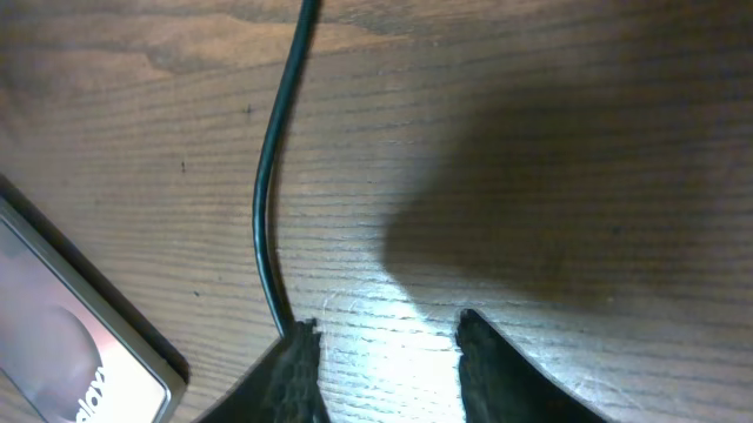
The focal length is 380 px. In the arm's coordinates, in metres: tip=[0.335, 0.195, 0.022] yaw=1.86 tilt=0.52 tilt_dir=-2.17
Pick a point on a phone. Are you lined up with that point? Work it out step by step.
Phone: at (82, 366)
Where the gripper would land: (407, 312)
Error right in the picture ≈ -0.153 m
Error up in the picture ≈ -0.041 m
Picture right, in the arm's axes = (cos(yaw), sin(yaw)) = (cos(1.86), sin(1.86)) = (-0.285, 0.958)
Picture up, in the arm's axes = (-sin(yaw), cos(yaw)) = (-0.958, -0.285)
Move = error right · picture right + error up · picture up = -0.153 · (-0.285, 0.958) + (-0.041) · (-0.958, -0.285) = (0.083, -0.135) m
Target = tip + move = (0.335, 0.195) + (0.083, -0.135) = (0.418, 0.060) m
Distance to move = √(0.083² + (-0.135)²) = 0.158 m
Lined up (within 0.02 m)? 0.158 ≥ 0.02, so no
